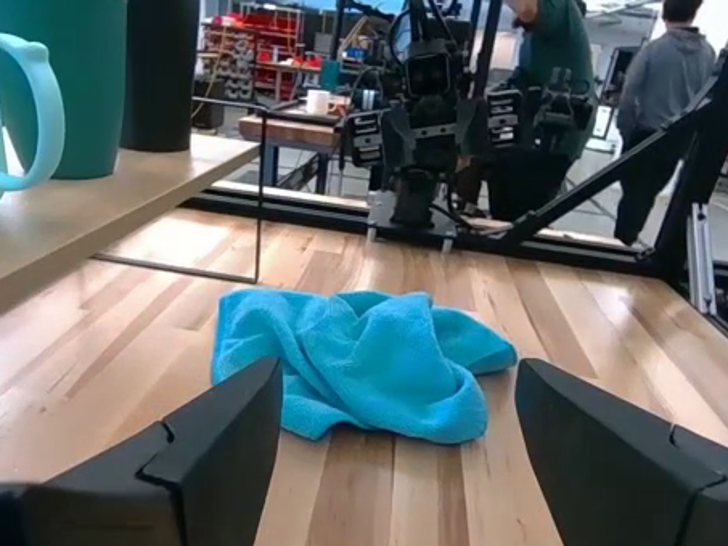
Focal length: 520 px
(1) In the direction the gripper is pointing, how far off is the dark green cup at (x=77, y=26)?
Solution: 21.2cm.
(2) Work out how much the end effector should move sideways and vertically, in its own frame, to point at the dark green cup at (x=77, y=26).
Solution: Left: 16.4cm, up: 9.6cm.
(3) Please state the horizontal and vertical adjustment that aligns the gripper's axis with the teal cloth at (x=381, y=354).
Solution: Right: 0.3cm, down: 11.0cm.
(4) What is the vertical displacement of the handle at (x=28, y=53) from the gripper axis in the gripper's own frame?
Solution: Up: 7.4cm.
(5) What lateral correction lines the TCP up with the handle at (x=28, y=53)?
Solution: Left: 13.3cm.
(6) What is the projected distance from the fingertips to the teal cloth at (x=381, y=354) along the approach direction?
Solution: 23.4cm.
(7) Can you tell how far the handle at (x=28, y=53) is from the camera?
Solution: 19.0cm.
